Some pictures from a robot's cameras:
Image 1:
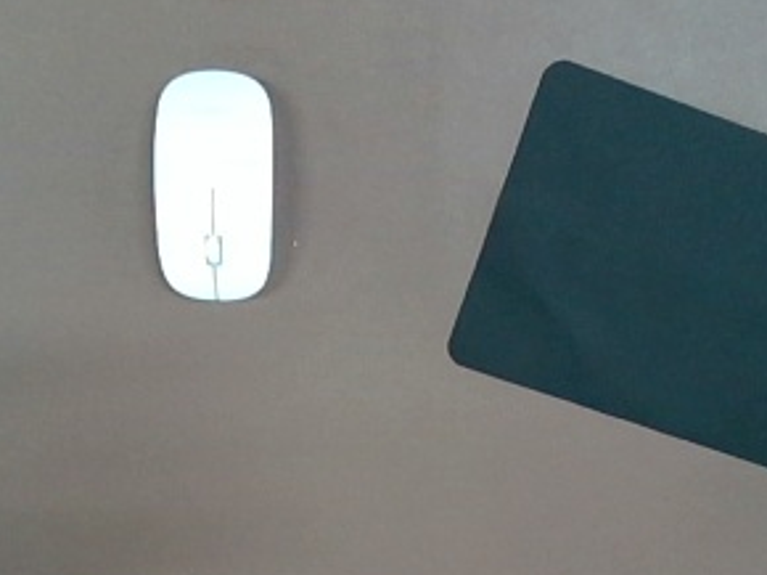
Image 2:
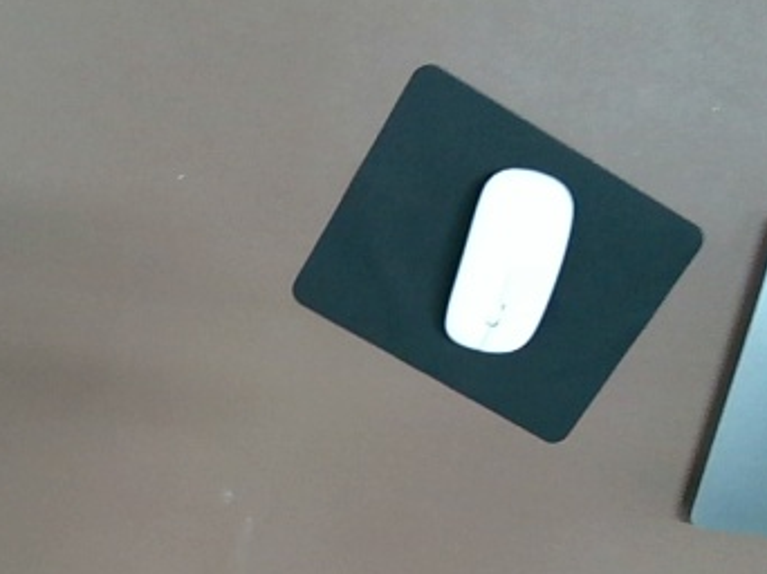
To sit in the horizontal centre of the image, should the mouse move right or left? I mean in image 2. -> Left.
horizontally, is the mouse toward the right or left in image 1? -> Left.
